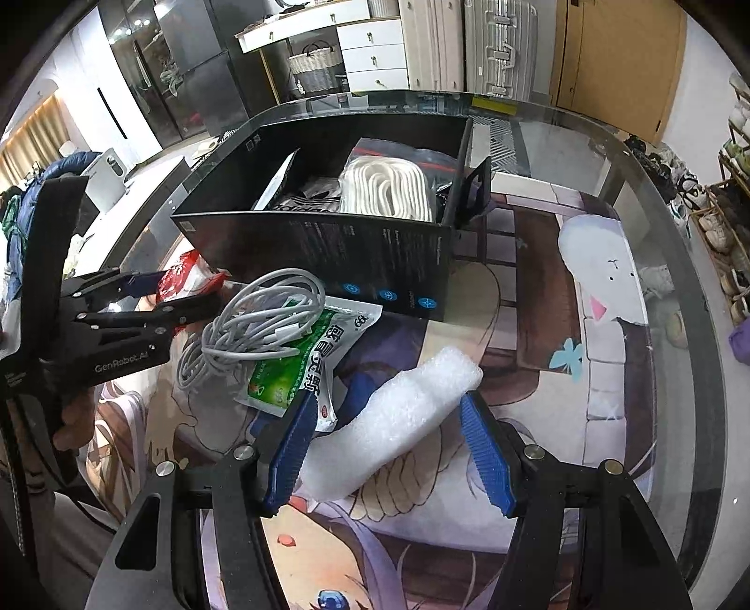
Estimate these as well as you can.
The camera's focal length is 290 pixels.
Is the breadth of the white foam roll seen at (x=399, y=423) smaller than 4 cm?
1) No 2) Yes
2
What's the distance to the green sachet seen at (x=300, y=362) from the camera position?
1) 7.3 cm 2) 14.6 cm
2
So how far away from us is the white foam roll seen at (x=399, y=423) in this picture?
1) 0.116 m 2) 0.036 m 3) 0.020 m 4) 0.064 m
1
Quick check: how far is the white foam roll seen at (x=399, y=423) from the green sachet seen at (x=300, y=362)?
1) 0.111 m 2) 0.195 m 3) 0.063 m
3
